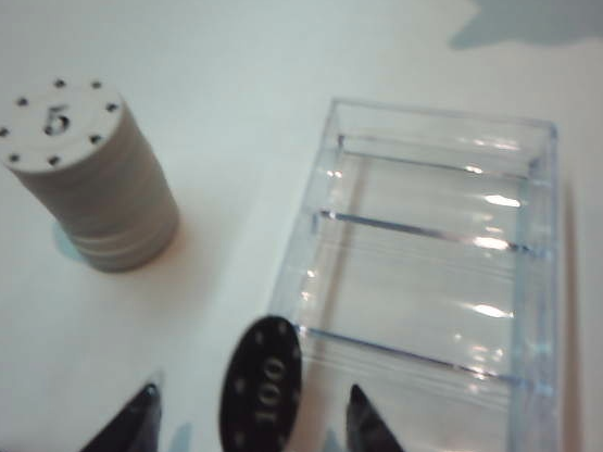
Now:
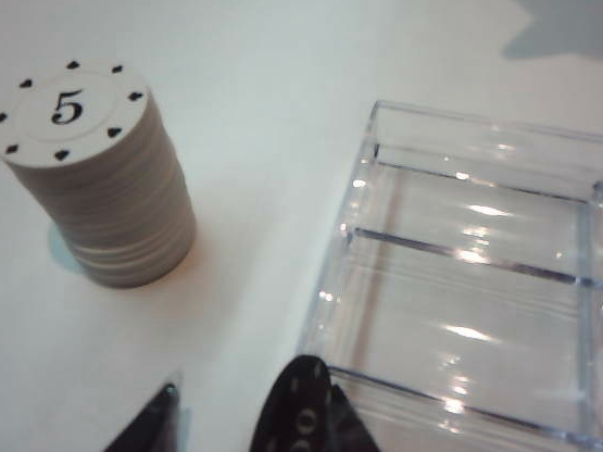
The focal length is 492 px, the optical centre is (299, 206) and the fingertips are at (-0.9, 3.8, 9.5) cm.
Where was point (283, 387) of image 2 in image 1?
[249, 339]
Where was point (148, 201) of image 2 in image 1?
[130, 196]
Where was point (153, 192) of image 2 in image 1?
[134, 189]
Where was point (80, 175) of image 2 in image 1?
[70, 176]
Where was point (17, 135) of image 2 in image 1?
[18, 146]
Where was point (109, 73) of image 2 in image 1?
[89, 89]
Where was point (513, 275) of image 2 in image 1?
[458, 245]
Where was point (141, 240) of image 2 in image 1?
[128, 230]
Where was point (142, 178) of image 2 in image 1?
[123, 177]
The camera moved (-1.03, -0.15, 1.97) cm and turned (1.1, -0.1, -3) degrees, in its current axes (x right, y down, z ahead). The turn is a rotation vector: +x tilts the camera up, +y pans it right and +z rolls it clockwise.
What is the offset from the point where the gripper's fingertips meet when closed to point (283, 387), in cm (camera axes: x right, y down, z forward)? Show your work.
Same point in image 1: (249, 339)
Lens distortion: small
Without the rotation = (249, 339) rotated by (-1.1, 0.1, 3) degrees = (242, 346)
Parallax in x = 242 - 283 = -41 px
Pixels from centre = 242 - 299 = -57 px
Depth = (focal length * move right - pixels from centre * move ahead) / parallax = (492 * (-1.03) - (-57) * 1.97) / (-41) = (-506.76 - (-112.29)) / (-41) = -394.47 / (-41) = 9.6 cm
Right of the camera = (x - centre x) * depth / focal length = (283 - 299) * 9.6 / 492 = -0.3 cm
Down from the camera = (y - centre y) * depth / focal length = (387 - 206) * 9.6 / 492 = 3.5 cm
Offset = (right, down, depth) - fingertips = (-0.3, 3.5, 9.6) - (-0.9, 3.8, 9.5) = (0.6, -0.3, 0.1) cm
Would closing now pinch that exact spot? yes
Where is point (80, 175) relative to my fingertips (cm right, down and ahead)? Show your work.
Same point in image 1: (70, 176)
Lens distortion: small
Without the rotation = (70, 176) rotated by (-1.1, 0.1, 3) degrees = (73, 174)
Parallax in x = 73 - 80 = -7 px, too small to triangulate
Depth by eye: about 11.2 cm
Right of the camera = (x - centre x) * depth / focal length = (80 - 299) * 11.2 / 492 = -5.0 cm
Down from the camera = (y - centre y) * depth / focal length = (175 - 206) * 11.2 / 492 = -0.7 cm
Offset = (right, down, depth) - fingertips = (-5.0, -0.7, 11.2) - (-0.9, 3.8, 9.5) = (-4.1, -4.5, 1.7) cm
Would closing now pinch that exact spot? no
